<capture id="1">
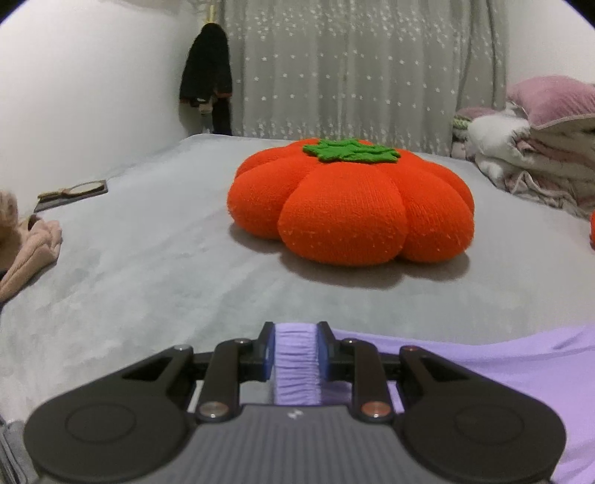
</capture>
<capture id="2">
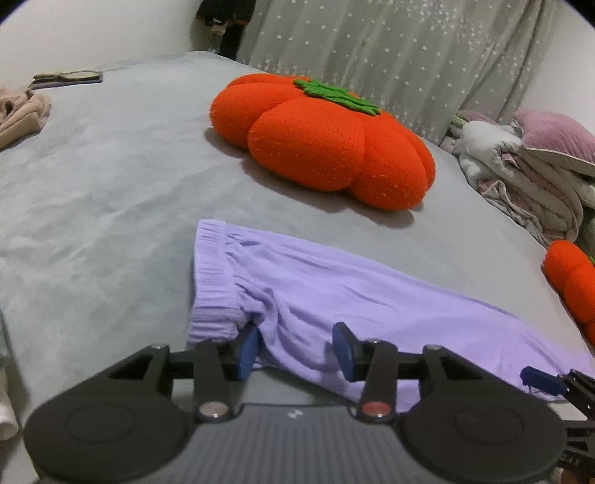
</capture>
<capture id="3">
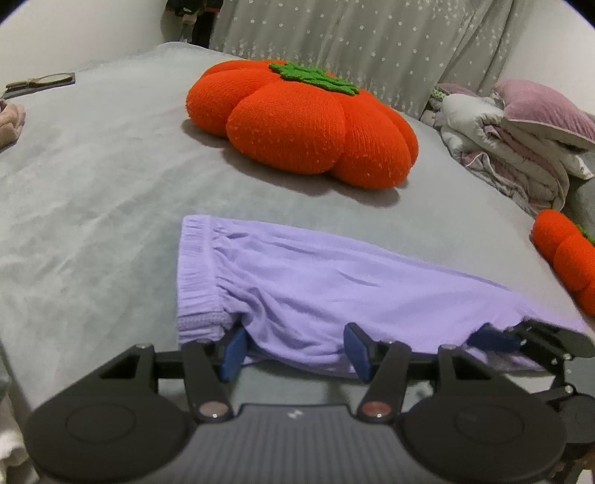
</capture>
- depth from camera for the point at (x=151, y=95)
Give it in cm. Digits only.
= 42
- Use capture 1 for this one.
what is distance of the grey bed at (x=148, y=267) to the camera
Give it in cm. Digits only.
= 30
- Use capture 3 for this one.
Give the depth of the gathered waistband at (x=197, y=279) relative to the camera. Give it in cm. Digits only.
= 15
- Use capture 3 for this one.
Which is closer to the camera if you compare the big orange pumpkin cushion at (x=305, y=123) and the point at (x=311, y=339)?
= point at (x=311, y=339)
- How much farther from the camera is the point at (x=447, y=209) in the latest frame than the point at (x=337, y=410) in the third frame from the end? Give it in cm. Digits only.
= 36
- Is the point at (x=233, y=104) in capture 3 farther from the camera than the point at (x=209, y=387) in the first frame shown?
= yep
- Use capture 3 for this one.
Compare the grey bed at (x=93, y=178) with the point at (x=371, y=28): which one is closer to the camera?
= grey bed at (x=93, y=178)
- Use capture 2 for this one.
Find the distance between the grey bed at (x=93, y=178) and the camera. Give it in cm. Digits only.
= 22
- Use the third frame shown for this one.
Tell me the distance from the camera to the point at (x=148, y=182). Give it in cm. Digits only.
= 24
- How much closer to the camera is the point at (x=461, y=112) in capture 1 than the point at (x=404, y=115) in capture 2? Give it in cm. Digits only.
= 25
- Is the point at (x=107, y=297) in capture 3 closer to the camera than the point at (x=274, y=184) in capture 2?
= yep
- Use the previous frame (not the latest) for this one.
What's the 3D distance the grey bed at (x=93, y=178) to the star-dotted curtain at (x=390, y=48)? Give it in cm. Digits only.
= 223
